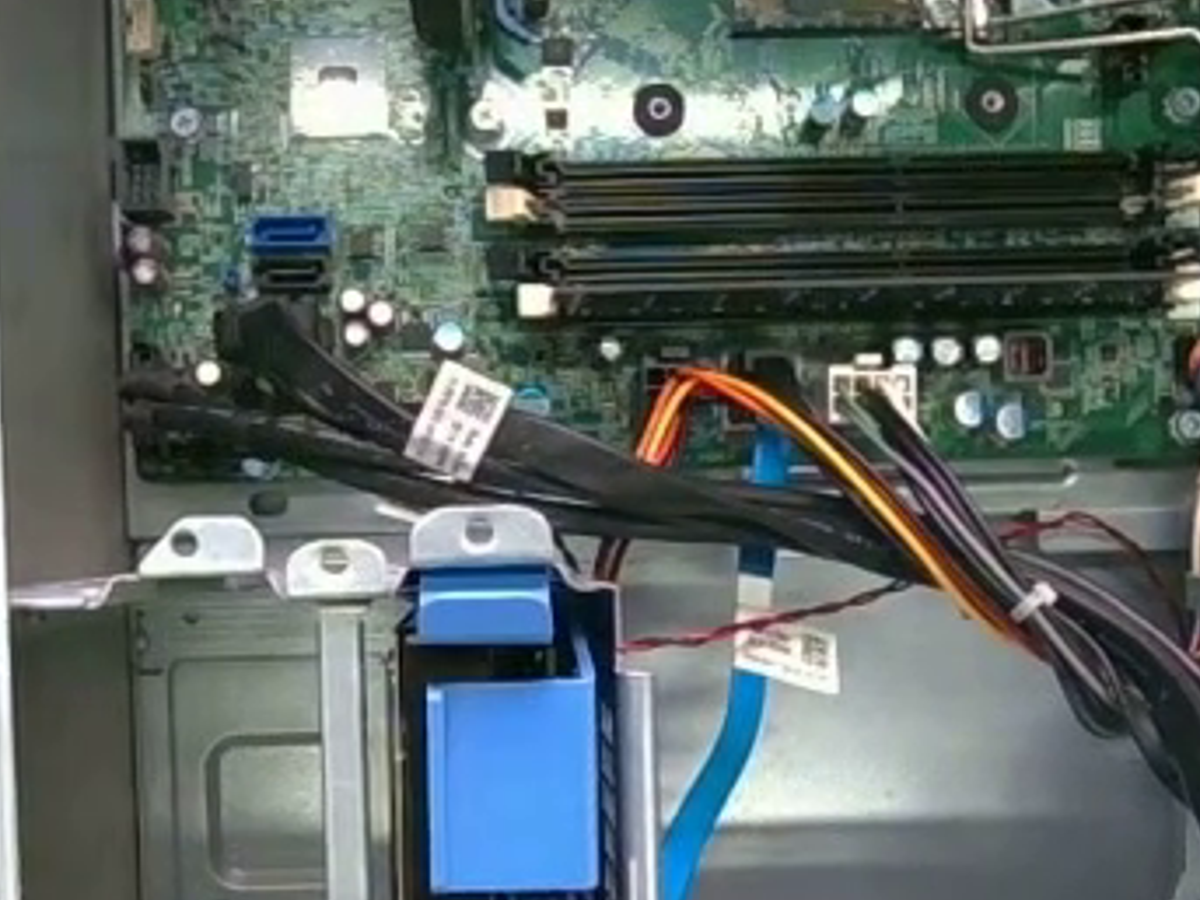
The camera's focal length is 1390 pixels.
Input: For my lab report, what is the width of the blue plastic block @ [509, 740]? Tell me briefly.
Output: Around 2.1 centimeters, I'd say.
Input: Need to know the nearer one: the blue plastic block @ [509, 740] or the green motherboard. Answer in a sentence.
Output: The closer one is the blue plastic block.
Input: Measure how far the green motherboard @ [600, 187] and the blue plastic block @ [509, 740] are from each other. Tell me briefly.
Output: roughly 17.0 centimeters
